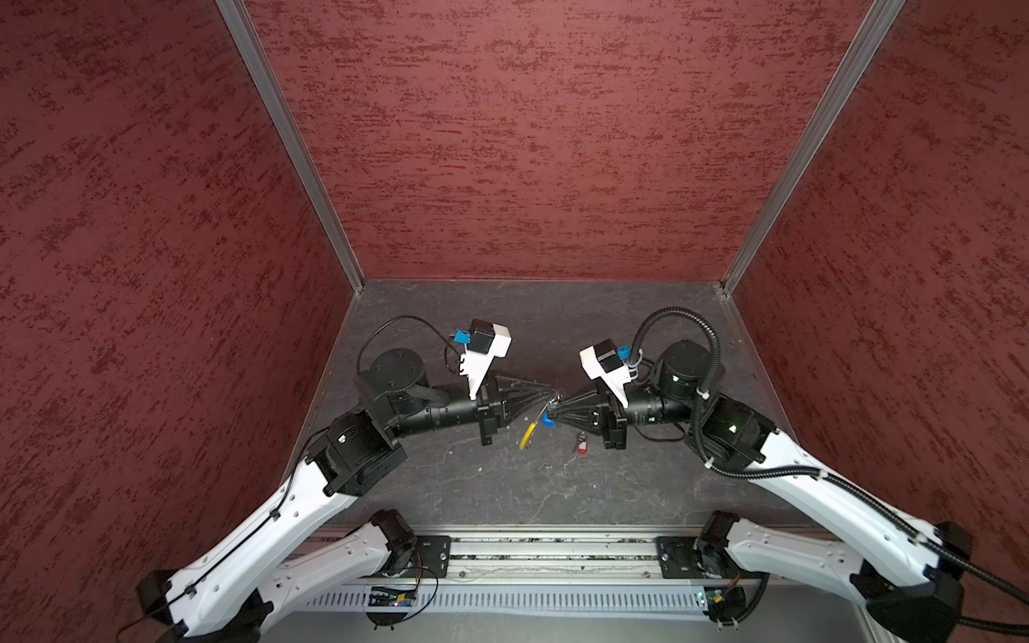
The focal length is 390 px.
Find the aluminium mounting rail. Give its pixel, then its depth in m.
(476, 558), 0.767 m
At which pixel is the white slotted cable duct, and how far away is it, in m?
(431, 600), 0.698 m
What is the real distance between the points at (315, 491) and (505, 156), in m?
0.801
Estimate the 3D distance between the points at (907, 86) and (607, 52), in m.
0.538
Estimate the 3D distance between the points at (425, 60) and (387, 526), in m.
0.886
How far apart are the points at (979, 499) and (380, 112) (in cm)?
127.2
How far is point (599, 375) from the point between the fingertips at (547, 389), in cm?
7.4
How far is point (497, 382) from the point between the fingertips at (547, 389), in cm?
7.6
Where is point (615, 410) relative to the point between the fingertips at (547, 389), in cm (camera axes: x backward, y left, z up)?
0.7, -9.0, -2.7
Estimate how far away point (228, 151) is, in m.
0.727
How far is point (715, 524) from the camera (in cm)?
68.0
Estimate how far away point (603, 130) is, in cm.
89.2
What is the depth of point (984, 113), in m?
0.578
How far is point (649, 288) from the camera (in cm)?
123.2
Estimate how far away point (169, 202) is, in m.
0.607
